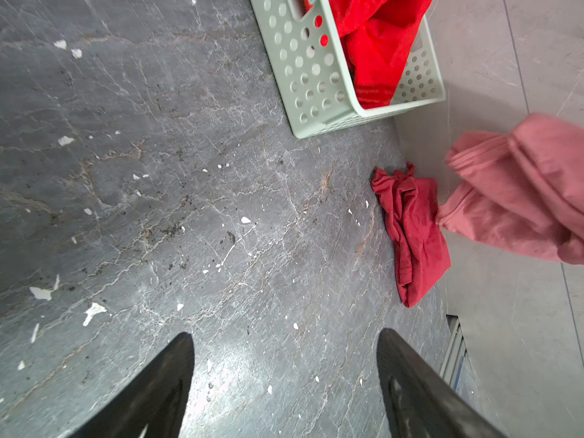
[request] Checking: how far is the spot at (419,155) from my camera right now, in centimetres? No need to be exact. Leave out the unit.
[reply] 52
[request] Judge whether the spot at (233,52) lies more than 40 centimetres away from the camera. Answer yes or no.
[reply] No
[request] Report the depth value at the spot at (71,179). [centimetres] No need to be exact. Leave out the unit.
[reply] 13
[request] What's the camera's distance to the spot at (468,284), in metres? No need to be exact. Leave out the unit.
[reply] 0.53
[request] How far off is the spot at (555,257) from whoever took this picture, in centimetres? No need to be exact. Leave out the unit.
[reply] 30
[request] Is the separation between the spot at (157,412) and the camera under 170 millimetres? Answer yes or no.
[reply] Yes
